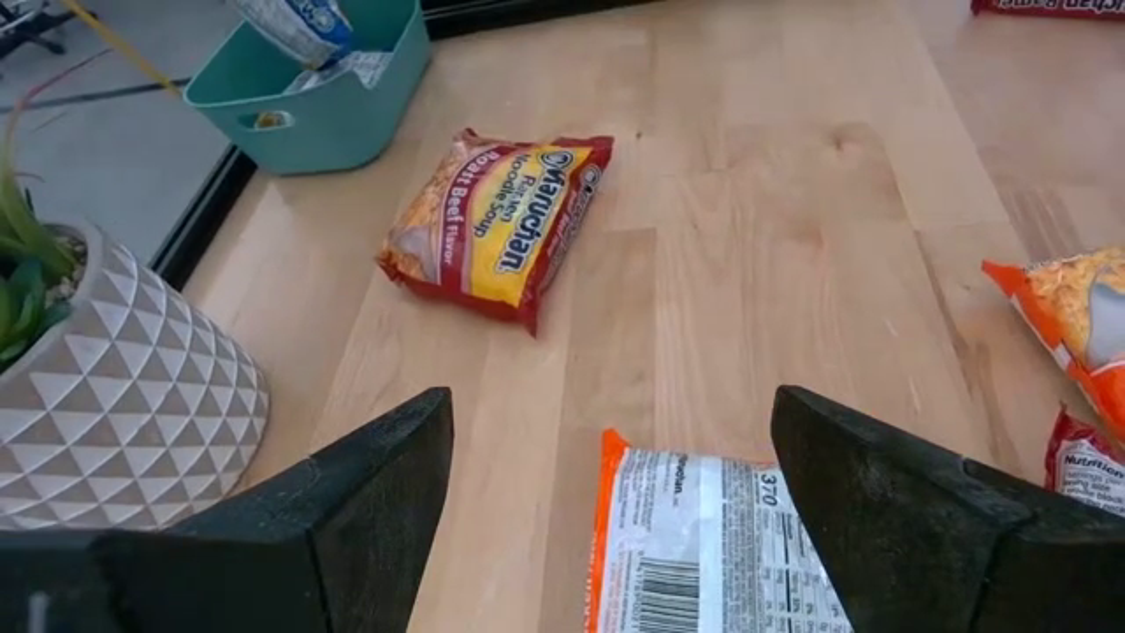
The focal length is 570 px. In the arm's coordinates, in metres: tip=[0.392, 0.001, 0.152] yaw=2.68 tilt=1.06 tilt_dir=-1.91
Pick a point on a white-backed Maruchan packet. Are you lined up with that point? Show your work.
White-backed Maruchan packet: pixel (712, 545)
Where the gripper would land if it went straight down: (666, 593)
Error right in the picture ~ 0.018 m
Error up in the picture ~ 0.015 m
Picture right, in the arm's axes = (cos(yaw), sin(yaw)) = (cos(2.68), sin(2.68)) = (-0.895, 0.445)
Picture up, in the arm's axes = (-sin(yaw), cos(yaw)) = (-0.445, -0.895)
Move = error right * picture right + error up * picture up = 0.018 * (-0.895, 0.445) + 0.015 * (-0.445, -0.895) = (-0.023, -0.005) m
Goal = tip + move = (0.392, 0.001) + (-0.023, -0.005) = (0.369, -0.004) m
Length of the move = sqrt((-0.023)**2 + (-0.005)**2) = 0.024 m
Lined up (within 0.02 m)? 0.024 >= 0.02, so no
